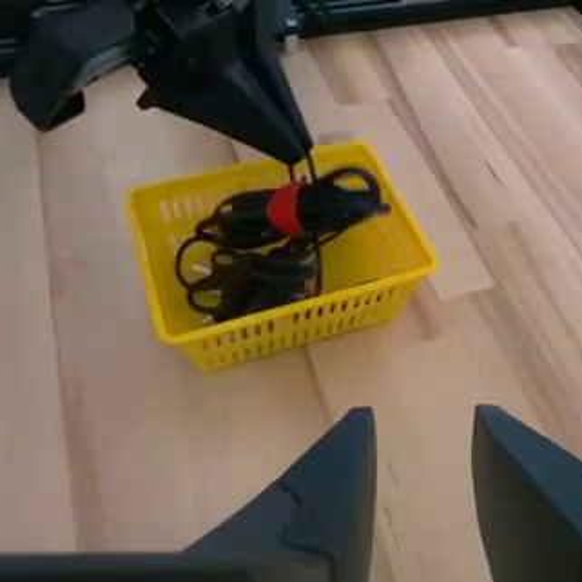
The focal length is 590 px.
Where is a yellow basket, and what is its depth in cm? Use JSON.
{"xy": [379, 260], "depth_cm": 37.2}
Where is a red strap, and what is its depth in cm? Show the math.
Location: (281, 205)
Endpoints: (285, 232), (286, 185)
Apparent span = √((286 - 285)² + (232 - 185)²) = 47 px
Real span ≈ 2.5 cm
Distance from the camera = focal length × real span / apparent span = 590 × 2.5 / 47 = 31.4 cm
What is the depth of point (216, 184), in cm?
34.9
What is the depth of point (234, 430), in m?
0.32
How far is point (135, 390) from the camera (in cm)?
32.9
